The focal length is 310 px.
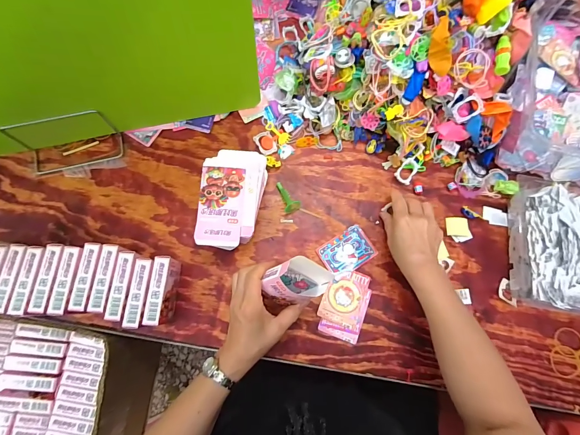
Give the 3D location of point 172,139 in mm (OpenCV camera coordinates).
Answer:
(-213, -141, 558)

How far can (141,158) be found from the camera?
21.53 inches

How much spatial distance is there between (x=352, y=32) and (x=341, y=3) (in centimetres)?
5.6

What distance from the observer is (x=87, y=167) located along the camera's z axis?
532 mm

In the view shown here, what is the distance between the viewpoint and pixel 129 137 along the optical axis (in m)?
0.55

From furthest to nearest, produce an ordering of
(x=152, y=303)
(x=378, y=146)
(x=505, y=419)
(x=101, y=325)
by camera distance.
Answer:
(x=378, y=146) → (x=101, y=325) → (x=152, y=303) → (x=505, y=419)

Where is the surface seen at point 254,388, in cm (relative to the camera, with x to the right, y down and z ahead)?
(-5.7, 27.4, 49.1)

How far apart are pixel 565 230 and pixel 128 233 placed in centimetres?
68.3

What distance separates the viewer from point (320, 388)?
49.8cm

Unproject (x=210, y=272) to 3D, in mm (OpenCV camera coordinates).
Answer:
(-128, 88, 495)

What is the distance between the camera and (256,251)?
509 millimetres

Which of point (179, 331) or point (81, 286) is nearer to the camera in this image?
point (81, 286)

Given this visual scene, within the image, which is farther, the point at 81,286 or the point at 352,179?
the point at 352,179

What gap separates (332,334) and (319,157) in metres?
0.30

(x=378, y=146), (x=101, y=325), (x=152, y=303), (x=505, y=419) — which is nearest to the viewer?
(x=505, y=419)

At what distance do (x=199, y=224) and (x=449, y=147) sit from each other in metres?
0.44

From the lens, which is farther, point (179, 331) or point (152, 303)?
point (179, 331)

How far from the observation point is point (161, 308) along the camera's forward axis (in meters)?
0.42

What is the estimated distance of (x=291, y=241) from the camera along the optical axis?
0.52 m

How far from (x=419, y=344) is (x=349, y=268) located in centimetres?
15.4

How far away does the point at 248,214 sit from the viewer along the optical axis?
46.4 cm

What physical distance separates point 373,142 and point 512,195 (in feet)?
0.84

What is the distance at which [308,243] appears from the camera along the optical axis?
513 millimetres
